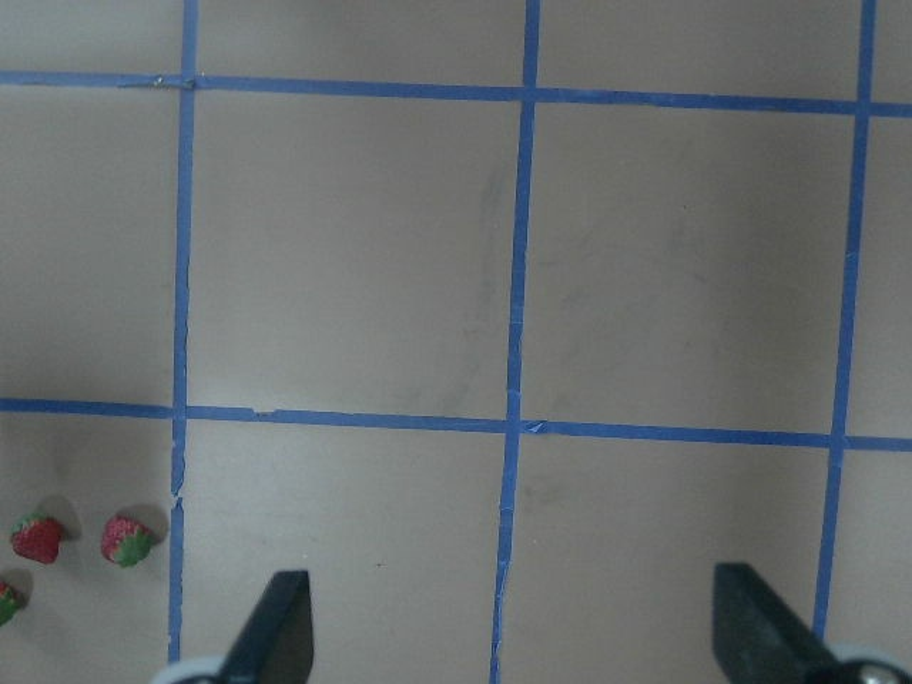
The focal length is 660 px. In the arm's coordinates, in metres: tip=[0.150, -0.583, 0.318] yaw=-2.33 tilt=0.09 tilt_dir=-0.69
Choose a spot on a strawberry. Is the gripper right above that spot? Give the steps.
Strawberry: at (36, 535)
Where the gripper would land: (482, 416)
Gap right in the picture ≈ -0.317 m
Gap up in the picture ≈ -0.076 m
Picture right, in the arm's axes = (cos(yaw), sin(yaw)) = (cos(-2.33), sin(-2.33)) = (-0.688, -0.725)
Picture up, in the arm's axes = (-sin(yaw), cos(yaw)) = (0.725, -0.688)
Move = gap right × picture right + gap up × picture up = -0.317 × (-0.688, -0.725) + (-0.076) × (0.725, -0.688) = (0.163, 0.282) m
Goal = tip + move = (0.150, -0.583) + (0.163, 0.282) = (0.313, -0.301) m
Length of the move = √(0.163² + 0.282²) = 0.326 m
Lined up (within 0.02 m)? 0.326 ≥ 0.02, so no
